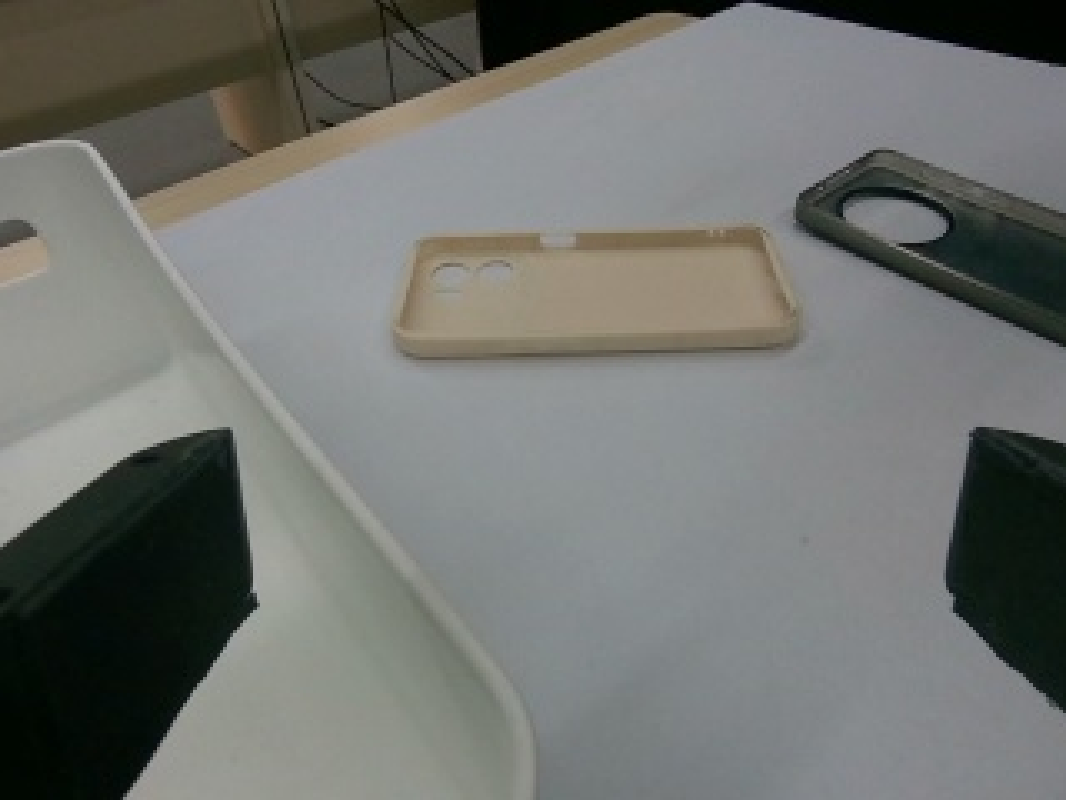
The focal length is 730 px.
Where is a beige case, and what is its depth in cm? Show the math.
Position in the image: (621, 291)
Edges: (400, 297), (786, 286)
Apparent span = sqrt((786 - 400)**2 + (297 - 286)**2) = 386 px
True span ~ 17.1 cm
Distance from the camera = focal length * true span / apparent span = 730 * 17.1 / 386 = 32.3 cm
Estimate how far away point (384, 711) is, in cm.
19.3
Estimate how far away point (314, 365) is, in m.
0.30
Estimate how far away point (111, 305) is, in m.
0.28
